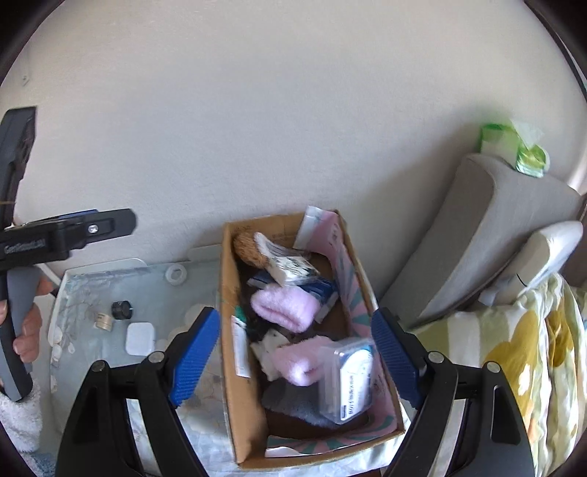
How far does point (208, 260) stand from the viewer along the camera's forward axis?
0.400 m

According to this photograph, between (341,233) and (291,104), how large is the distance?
0.582 feet

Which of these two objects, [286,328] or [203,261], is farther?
[203,261]

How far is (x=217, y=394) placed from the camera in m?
0.255

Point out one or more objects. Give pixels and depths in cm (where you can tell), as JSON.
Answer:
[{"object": "small beige cylinder", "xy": [104, 323]}, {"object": "clear plastic case", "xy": [349, 378]}, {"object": "yellow-patterned bedspread", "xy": [514, 345]}, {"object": "cardboard box", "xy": [229, 294], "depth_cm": 25.3}, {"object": "green tissue pack", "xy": [514, 150]}, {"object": "small black cap", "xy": [122, 310], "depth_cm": 30.9}]

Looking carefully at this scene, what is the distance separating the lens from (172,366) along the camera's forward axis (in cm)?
6.5

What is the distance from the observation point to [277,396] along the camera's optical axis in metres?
0.215

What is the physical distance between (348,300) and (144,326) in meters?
0.343

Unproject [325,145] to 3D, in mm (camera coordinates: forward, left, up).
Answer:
(265, -41, 131)

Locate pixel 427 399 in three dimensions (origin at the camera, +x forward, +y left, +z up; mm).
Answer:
(48, -40, -45)

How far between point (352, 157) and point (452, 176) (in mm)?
191

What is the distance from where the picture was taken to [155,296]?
35.5 centimetres

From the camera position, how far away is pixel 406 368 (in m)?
0.068

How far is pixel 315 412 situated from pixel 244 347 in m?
0.110

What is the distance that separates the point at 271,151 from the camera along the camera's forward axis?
26.6 cm

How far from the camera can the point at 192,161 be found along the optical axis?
0.259 m

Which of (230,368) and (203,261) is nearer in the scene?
(230,368)
